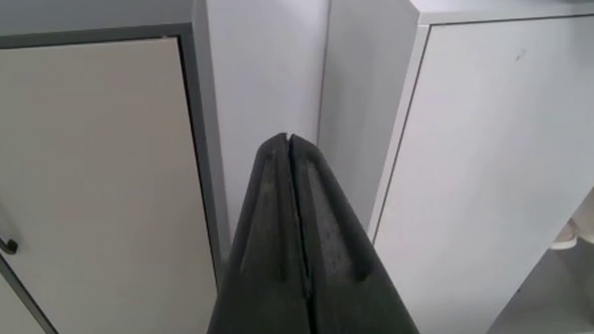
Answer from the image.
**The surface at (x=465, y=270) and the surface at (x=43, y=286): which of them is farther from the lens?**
The surface at (x=465, y=270) is farther.

